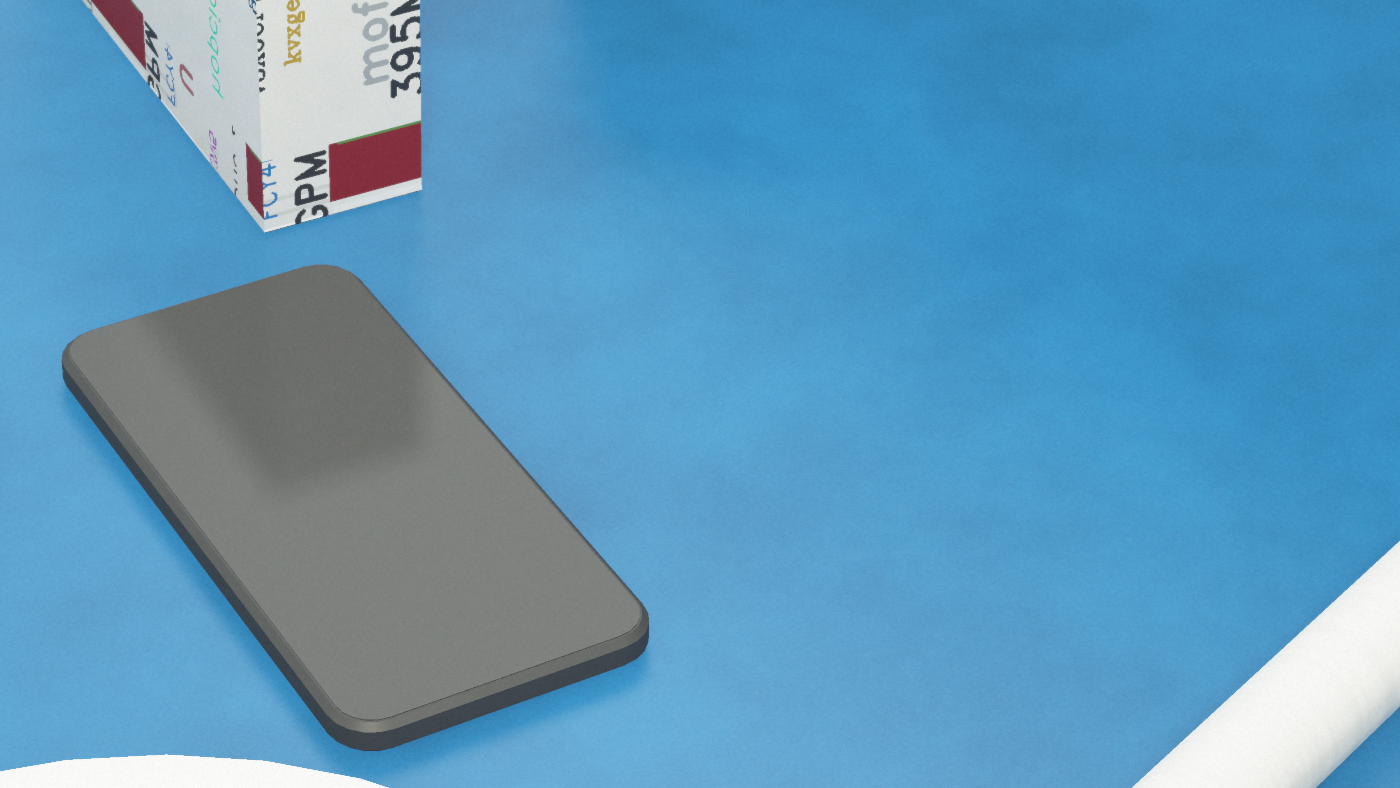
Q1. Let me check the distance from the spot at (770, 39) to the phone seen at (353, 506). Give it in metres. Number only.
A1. 0.227

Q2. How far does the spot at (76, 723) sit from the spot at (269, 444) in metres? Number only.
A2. 0.091

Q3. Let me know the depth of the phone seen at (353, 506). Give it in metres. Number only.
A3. 0.900

